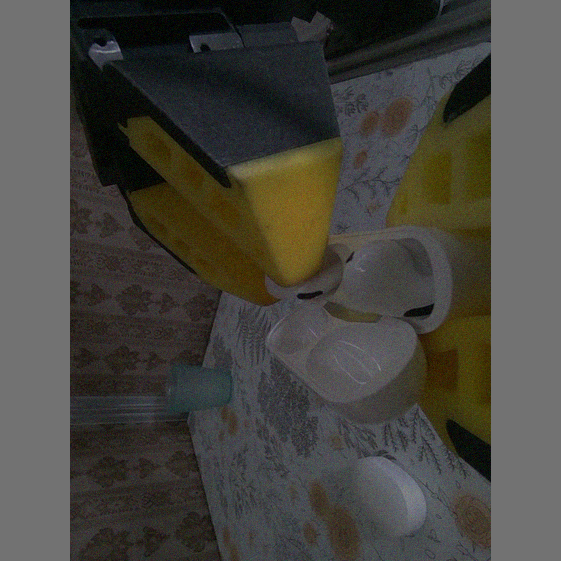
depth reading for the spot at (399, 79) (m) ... 0.34
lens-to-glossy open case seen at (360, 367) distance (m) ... 0.06
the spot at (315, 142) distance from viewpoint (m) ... 0.09
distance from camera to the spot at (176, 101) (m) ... 0.08
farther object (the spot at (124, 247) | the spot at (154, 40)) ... spot at (124, 247)
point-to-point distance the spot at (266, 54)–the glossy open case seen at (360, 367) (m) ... 0.08
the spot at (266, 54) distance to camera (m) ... 0.09
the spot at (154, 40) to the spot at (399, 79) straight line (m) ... 0.32
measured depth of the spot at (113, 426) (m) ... 0.72
